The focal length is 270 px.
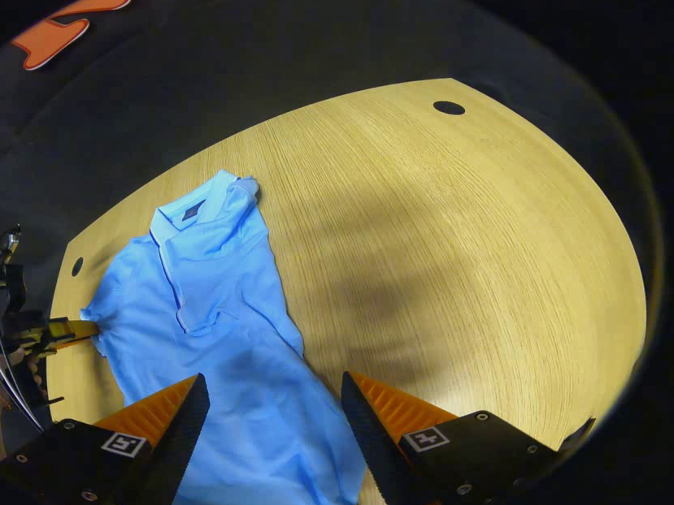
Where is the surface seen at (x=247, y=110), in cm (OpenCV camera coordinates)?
(-14.3, -30.4, 39.3)

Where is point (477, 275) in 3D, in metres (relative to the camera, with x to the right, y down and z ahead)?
(0.137, 0.021, 0.222)

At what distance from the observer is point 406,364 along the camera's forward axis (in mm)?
196

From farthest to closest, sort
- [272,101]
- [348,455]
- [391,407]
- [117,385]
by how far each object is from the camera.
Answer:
[272,101]
[117,385]
[348,455]
[391,407]

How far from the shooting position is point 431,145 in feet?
1.049

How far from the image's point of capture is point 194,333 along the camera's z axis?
9.23 inches

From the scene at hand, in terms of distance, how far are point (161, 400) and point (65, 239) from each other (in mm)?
759

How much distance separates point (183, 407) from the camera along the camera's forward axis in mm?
84

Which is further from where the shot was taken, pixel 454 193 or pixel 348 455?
pixel 454 193

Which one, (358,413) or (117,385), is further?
(117,385)

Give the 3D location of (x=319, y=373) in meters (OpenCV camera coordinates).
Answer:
(-0.009, 0.119, 0.204)

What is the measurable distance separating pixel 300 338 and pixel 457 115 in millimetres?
445

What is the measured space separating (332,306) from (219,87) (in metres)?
0.419

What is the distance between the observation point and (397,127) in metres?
0.354

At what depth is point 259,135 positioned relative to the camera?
1.415 ft

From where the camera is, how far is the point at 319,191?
1.040ft

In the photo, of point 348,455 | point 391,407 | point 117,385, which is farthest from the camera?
point 117,385

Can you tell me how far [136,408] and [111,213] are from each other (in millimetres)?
629

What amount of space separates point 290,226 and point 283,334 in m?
0.141

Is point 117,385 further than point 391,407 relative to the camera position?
Yes

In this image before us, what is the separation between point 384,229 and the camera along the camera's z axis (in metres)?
0.268

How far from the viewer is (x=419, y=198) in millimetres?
279

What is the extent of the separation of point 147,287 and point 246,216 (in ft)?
0.612
